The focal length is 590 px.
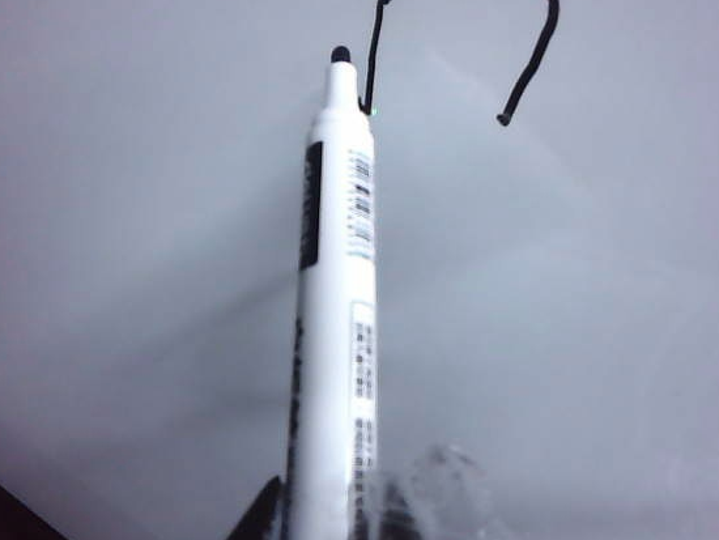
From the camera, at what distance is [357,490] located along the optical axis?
8.9cm

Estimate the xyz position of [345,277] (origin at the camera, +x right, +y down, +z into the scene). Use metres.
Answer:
(-0.002, 0.001, 0.103)

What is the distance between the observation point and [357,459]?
0.091 m

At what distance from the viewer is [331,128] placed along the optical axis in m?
0.117

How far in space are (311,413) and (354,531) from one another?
1.8 cm

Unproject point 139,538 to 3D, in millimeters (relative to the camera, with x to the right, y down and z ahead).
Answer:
(-123, 150, 346)

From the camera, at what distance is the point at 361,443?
93 millimetres

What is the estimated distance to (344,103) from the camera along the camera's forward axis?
0.121 metres

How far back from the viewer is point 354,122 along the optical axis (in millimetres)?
119

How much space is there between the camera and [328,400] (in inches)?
3.70

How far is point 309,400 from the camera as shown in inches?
3.76

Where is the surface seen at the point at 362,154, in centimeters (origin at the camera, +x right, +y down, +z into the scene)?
(0.1, -2.3, 11.6)

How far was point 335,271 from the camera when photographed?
0.339 ft
